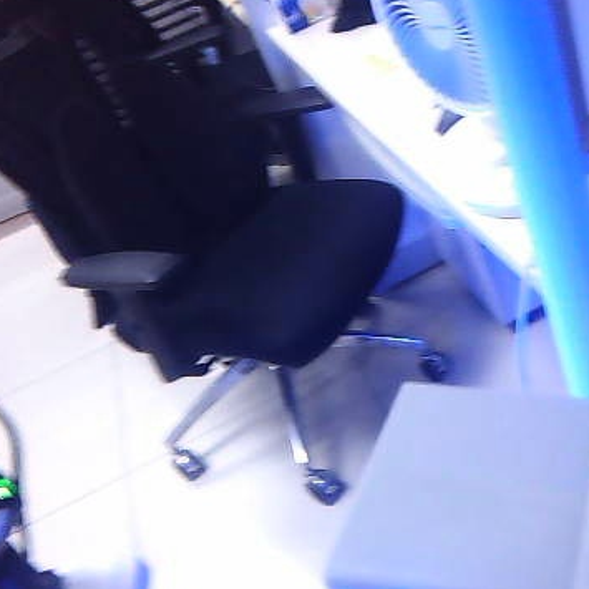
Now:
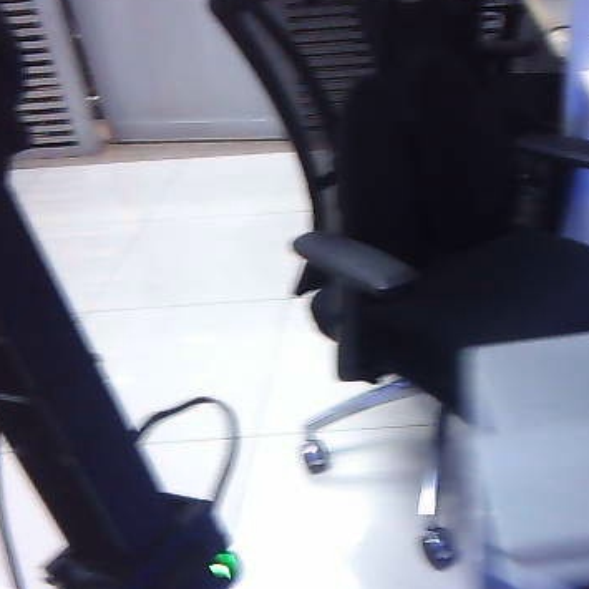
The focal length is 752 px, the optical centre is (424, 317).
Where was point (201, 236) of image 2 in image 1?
[8, 323]
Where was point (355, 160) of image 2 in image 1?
[88, 182]
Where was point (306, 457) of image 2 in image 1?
[181, 468]
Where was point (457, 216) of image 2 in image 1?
[213, 198]
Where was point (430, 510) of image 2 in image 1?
[303, 459]
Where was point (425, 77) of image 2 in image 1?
[124, 85]
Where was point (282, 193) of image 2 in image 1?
hidden
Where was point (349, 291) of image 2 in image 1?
[132, 298]
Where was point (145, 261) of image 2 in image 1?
out of view
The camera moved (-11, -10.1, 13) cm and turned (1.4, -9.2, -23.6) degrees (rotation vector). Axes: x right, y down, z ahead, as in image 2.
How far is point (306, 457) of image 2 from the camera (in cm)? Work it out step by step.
Same point in image 1: (181, 468)
Lens distortion: small
With the camera's turn undone = (181, 468) rotated by (-1.4, 9.2, 23.6) degrees = (264, 398)
Shift in y = 398 − 457 = -59 px
Pixels from centre = 398 − 317 = 81 px
Depth = (focal length × move down − pixels from centre × move ahead) ÷ shift = (752 × (-10.1) − 81 × 13) ÷ (-59) = (-7595.2 − 1053) ÷ (-59) = -8648.2 ÷ (-59) = 146.6 cm
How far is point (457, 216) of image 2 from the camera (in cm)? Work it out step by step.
Same point in image 1: (213, 198)
Lens distortion: small
With the camera's turn undone = (213, 198) rotated by (-1.4, 9.2, 23.6) degrees = (395, 171)
Shift in x = 395 − 457 = -62 px
Pixels from centre = 395 − 424 = -29 px
Depth = (focal length × move right − pixels from centre × move ahead) ÷ shift = (752 × (-11) − (-29) × 13) ÷ (-62) = (-8272 − (-377)) ÷ (-62) = -7895 ÷ (-62) = 127.3 cm
